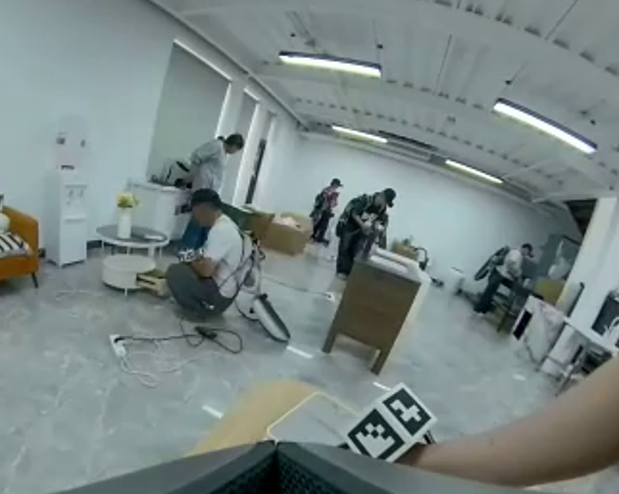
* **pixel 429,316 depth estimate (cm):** 413
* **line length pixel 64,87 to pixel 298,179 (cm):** 443
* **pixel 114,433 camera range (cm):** 88
